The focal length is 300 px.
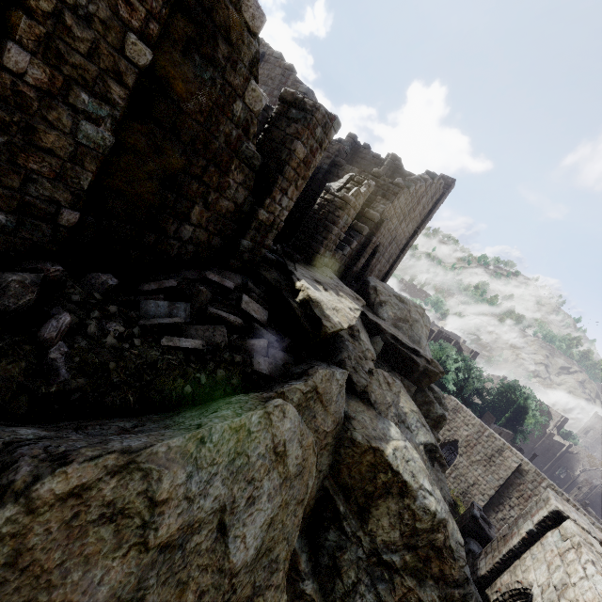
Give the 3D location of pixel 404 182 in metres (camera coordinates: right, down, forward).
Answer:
(6.18, -7.07, 17.89)

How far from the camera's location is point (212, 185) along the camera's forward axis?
22.9ft

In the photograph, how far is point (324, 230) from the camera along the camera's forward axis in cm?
1244

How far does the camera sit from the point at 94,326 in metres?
4.74

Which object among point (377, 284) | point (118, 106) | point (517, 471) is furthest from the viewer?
point (517, 471)

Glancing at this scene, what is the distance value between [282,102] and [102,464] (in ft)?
29.1

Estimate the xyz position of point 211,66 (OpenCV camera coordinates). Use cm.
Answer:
(-162, -424, 544)

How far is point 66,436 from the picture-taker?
327cm

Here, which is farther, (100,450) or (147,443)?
(147,443)

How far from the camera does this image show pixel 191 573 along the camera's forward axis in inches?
143

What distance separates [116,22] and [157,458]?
17.8ft

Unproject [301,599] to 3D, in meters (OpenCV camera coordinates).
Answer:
(0.01, 5.83, 5.87)

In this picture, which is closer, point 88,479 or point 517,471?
point 88,479

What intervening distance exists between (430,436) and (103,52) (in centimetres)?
1341

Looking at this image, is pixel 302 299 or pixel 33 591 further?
pixel 302 299

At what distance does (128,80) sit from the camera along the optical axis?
4363 millimetres

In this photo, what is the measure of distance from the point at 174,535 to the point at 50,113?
17.8 feet

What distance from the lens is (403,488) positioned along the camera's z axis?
284 inches

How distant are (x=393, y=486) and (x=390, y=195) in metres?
14.6

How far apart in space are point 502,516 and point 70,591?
31.6 metres

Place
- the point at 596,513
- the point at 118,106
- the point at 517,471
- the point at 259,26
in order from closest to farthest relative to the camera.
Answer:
1. the point at 118,106
2. the point at 259,26
3. the point at 517,471
4. the point at 596,513

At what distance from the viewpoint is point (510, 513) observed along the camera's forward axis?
78.0 feet

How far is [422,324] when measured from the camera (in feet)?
65.6
